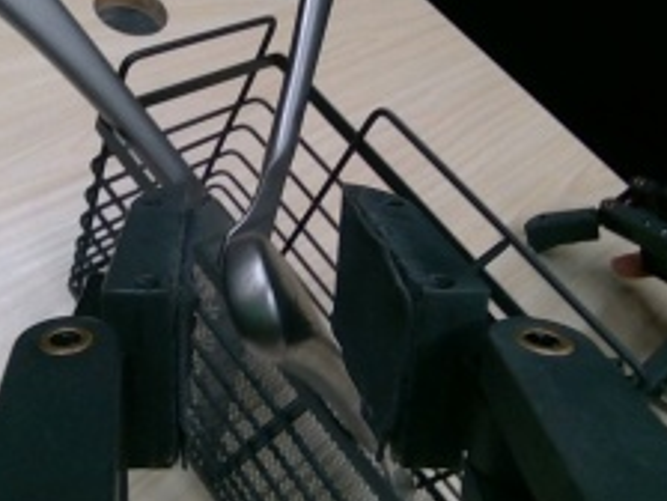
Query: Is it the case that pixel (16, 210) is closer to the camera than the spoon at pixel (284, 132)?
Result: no
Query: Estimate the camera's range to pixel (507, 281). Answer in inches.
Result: It's about 15.9in away.
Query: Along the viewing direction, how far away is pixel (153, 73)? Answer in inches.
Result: 14.9in, roughly.
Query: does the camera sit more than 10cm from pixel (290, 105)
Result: yes
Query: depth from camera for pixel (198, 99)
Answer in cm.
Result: Estimated at 38.5cm.
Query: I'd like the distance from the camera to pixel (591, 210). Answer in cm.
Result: Roughly 40.8cm.
